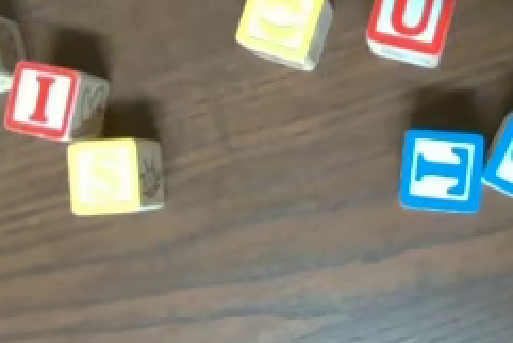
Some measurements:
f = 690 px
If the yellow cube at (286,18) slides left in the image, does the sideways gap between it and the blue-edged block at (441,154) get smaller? no
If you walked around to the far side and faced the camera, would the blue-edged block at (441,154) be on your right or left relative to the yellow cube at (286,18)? left
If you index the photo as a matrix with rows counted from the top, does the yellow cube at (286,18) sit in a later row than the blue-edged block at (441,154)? no
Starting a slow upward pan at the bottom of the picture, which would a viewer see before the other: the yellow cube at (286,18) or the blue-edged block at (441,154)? the blue-edged block
